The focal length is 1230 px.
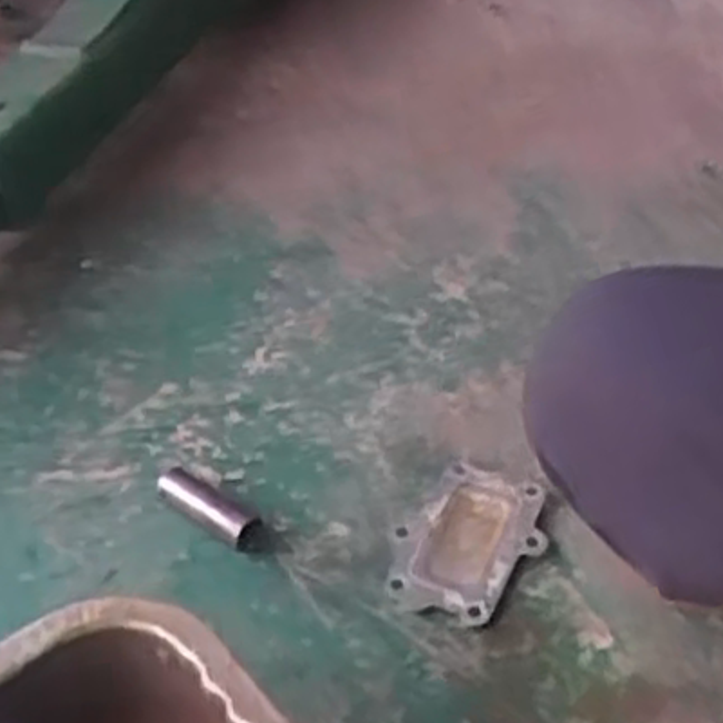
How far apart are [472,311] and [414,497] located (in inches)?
8.09

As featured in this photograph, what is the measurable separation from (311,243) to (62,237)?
0.746 ft

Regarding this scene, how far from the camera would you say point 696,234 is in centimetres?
108.2

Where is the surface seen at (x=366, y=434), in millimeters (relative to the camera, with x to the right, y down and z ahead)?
(3, 53, 917)

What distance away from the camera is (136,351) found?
1.001 m

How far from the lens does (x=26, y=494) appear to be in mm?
885

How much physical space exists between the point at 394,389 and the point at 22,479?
0.938ft

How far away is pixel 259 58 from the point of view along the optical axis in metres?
1.314

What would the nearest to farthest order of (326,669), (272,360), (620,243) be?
1. (326,669)
2. (272,360)
3. (620,243)

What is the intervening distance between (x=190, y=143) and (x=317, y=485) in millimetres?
486

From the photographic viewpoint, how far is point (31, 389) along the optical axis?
968 millimetres

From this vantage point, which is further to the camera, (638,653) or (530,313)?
(530,313)

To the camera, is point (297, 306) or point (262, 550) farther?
point (297, 306)

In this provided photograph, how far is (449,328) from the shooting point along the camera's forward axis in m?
1.001

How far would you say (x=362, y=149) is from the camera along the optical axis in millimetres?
1250

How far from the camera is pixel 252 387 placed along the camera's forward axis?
3.141ft

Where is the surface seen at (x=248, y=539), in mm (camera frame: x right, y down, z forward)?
(-76, 119, 836)

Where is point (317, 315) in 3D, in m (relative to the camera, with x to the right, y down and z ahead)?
(-0.037, -0.039, 1.029)

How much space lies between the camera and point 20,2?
1.395 metres

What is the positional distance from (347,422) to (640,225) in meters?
0.341

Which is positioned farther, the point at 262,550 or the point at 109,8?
the point at 109,8

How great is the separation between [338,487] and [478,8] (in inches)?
28.23

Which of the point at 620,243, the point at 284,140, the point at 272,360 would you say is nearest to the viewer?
the point at 272,360
